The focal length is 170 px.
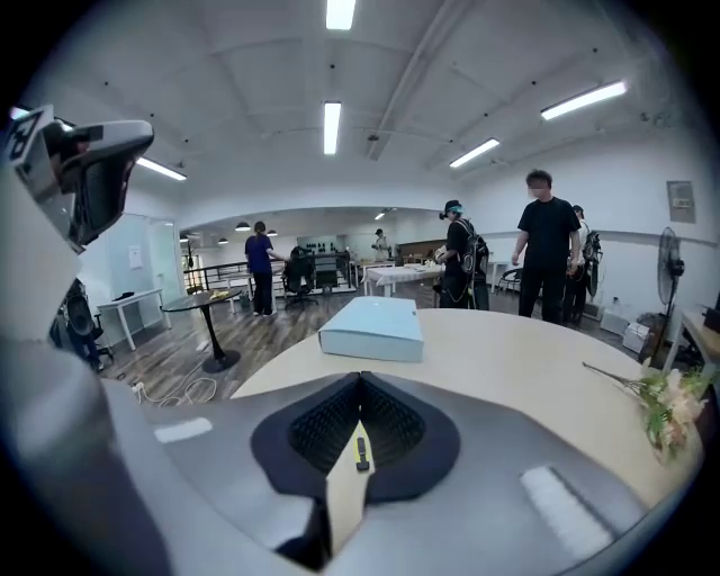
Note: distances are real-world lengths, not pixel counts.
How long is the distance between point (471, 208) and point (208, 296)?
6086 mm

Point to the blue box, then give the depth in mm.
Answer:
[376,330], 374 mm

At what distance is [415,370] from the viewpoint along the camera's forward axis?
1.061 feet

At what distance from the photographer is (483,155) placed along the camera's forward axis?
9.602ft

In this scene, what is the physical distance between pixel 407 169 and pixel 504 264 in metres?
3.646

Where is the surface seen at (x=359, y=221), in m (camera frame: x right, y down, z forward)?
(-0.060, -2.491, 6.085)

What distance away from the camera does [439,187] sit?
428.4cm

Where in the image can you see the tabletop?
[529, 370]

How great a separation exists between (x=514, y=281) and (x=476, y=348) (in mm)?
4156

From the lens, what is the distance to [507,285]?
3.604 metres

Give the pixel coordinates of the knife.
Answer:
[362,453]

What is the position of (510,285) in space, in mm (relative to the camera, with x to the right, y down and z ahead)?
(3841, -70, 3562)

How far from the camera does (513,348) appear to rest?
0.343 meters

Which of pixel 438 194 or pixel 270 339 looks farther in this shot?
pixel 438 194

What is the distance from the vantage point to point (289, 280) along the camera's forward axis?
10.318ft

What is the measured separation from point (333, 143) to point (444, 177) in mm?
3673

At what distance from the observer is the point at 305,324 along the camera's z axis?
98.45 inches

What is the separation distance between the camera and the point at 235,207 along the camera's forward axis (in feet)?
10.950

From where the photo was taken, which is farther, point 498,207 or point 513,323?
point 498,207
